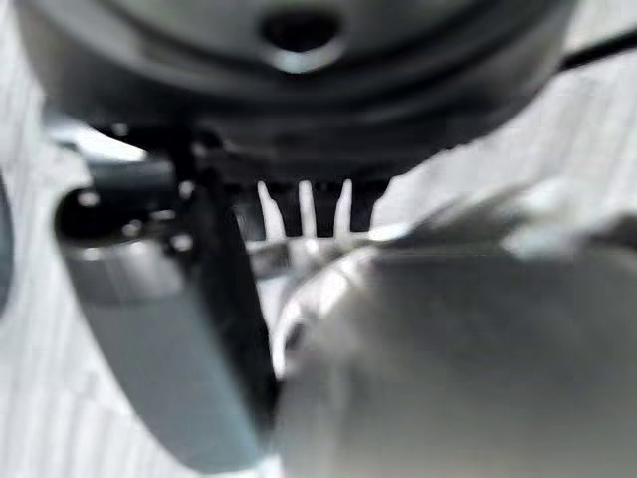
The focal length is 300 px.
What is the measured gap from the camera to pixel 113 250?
4.9 centimetres

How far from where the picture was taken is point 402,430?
2.72 inches

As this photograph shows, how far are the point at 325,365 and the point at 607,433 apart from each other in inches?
2.55

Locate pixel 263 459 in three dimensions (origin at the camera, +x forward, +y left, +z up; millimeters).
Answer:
(74, 13, -52)

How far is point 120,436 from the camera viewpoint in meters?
0.67

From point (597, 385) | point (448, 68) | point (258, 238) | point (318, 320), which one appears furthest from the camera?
point (258, 238)

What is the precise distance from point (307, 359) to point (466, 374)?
0.04m

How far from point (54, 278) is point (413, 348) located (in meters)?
0.81

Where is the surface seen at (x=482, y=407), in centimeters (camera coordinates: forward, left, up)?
(7.1, -3.9, -3.8)

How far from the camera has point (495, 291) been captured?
0.10 metres

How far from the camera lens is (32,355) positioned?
2.253 ft

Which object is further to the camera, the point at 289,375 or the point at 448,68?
the point at 289,375

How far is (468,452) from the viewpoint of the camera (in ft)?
0.21

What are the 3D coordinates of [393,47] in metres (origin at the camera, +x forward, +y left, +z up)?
(0.043, -0.011, 0.029)

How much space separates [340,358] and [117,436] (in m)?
0.84

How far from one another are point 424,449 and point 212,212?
2.66 inches

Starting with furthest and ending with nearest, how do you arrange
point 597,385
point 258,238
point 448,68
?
point 258,238
point 597,385
point 448,68

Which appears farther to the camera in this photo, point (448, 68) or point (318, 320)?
point (318, 320)

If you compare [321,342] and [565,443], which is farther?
[321,342]

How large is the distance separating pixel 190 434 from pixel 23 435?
3.478 ft

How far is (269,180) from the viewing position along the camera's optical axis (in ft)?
0.26

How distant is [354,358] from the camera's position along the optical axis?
8.6 centimetres

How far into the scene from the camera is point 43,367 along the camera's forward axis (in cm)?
68.6
